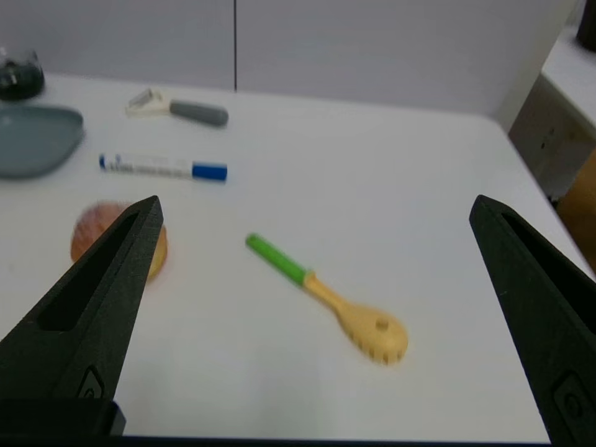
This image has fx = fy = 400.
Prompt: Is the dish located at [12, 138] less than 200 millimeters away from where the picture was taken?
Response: no

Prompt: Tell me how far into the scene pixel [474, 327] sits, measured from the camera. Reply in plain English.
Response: Approximately 346 millimeters.

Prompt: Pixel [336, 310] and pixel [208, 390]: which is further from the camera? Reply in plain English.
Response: Pixel [336, 310].

